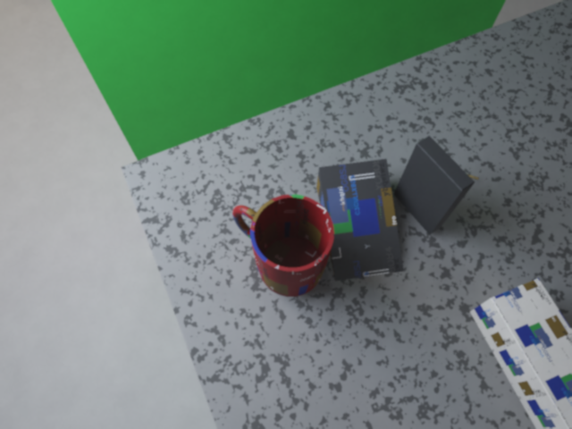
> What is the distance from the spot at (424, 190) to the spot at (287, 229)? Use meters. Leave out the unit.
0.16
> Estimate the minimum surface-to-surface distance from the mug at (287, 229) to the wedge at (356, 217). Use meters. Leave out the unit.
0.01
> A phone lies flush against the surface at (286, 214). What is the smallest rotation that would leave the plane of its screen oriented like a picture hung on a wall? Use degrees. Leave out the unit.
1
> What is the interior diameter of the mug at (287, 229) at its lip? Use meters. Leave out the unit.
0.07
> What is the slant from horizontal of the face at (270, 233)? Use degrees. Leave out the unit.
87
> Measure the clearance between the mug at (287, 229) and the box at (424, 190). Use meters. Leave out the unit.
0.12
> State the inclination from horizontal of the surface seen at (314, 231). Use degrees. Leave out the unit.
88
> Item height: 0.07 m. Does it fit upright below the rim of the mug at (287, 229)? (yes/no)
yes
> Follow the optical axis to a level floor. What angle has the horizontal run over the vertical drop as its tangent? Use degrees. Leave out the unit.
25
